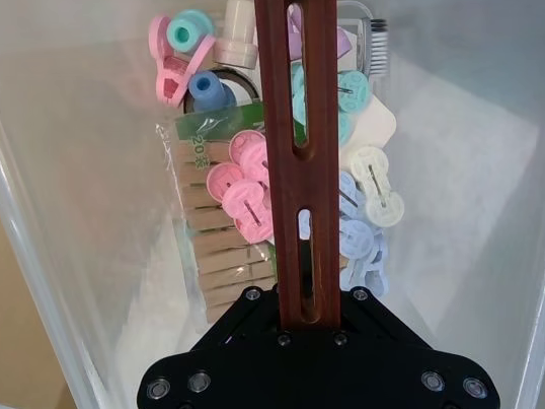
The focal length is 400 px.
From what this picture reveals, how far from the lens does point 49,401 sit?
17.23 inches

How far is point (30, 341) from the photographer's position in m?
0.419

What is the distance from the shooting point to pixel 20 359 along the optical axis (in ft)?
1.387

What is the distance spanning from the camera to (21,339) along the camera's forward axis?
417 millimetres

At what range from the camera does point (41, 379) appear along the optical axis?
43.1 centimetres

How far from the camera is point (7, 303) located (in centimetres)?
40.7
